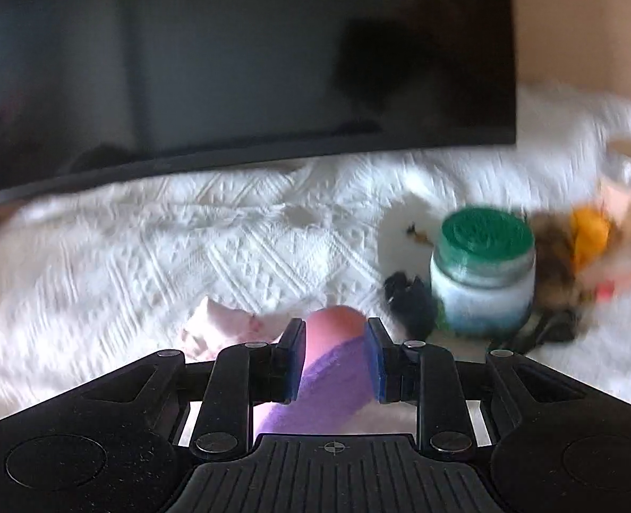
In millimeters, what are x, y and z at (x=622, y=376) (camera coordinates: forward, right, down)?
(216, 222, 93)

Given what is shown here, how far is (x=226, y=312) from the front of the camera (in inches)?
10.14

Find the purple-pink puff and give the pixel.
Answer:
[332,375]

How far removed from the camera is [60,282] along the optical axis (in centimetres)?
33.0

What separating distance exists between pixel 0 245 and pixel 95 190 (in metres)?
0.139

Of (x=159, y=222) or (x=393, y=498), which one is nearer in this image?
(x=393, y=498)

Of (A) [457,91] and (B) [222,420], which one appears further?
(A) [457,91]

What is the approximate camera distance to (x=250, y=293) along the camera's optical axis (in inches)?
11.70

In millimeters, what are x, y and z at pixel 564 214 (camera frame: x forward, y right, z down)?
(367, 269, -42)

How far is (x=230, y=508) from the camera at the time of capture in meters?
0.049

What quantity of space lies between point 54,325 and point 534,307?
1.315 feet

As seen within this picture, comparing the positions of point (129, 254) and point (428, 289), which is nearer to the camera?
point (428, 289)

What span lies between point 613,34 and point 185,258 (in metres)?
0.596

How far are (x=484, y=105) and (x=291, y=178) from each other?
211 mm

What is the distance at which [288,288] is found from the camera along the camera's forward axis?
0.966 ft

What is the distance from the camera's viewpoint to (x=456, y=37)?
11.56 inches

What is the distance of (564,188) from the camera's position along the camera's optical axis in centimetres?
38.4

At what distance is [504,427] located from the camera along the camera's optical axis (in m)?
0.067
